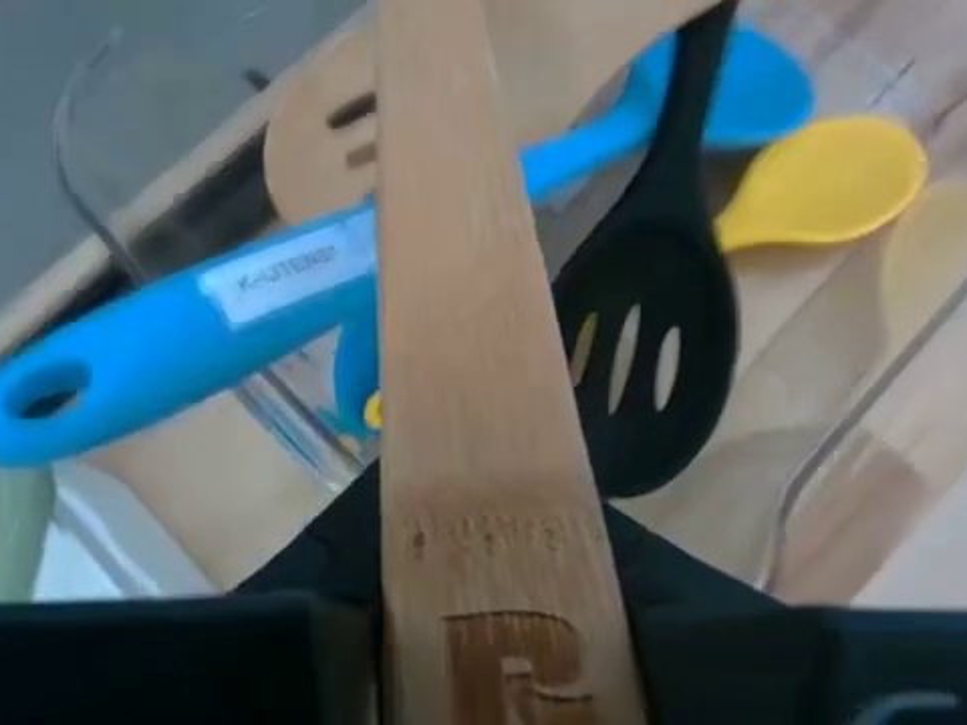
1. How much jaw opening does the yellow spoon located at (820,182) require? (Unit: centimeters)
6 centimeters.
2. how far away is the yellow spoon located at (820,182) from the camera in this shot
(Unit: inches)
9 inches.
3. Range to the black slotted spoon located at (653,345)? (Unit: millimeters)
182 millimeters.
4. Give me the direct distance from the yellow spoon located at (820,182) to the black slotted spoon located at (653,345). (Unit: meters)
0.10 meters.
